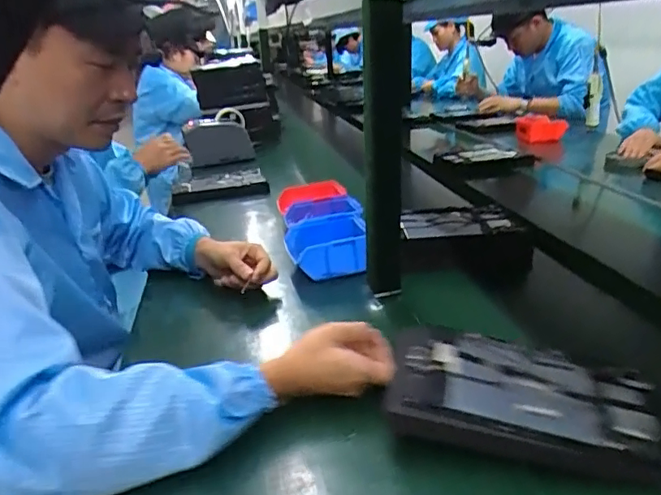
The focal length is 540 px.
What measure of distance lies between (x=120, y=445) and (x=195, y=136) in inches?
51.81

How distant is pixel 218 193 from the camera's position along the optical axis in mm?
1342

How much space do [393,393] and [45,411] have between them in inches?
12.28

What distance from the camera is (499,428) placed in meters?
0.49

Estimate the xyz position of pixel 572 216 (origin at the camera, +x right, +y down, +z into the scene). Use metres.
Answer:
(0.721, -0.093, 1.613)

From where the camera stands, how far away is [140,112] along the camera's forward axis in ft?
7.45

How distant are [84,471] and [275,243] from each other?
0.65m

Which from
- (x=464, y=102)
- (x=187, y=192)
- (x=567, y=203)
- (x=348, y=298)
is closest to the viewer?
(x=348, y=298)

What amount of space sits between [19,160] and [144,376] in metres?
0.31

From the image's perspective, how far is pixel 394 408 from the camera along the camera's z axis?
0.50 m

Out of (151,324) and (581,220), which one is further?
(581,220)

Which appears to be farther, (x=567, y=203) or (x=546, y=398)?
(x=567, y=203)

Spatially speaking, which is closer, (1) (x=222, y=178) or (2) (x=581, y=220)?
(1) (x=222, y=178)

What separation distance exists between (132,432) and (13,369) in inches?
4.66

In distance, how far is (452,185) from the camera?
1.57m

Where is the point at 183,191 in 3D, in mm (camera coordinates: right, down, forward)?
(-386, -149, 1424)

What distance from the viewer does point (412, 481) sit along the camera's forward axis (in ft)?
1.57

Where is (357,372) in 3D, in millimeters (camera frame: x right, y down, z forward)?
(29, 132, 568)

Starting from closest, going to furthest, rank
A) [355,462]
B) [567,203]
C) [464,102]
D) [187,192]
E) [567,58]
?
1. [355,462]
2. [187,192]
3. [567,203]
4. [567,58]
5. [464,102]

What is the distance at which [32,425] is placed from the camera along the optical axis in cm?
45.3

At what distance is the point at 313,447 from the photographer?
53.1cm

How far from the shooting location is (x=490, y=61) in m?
2.22

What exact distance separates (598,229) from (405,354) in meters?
1.28
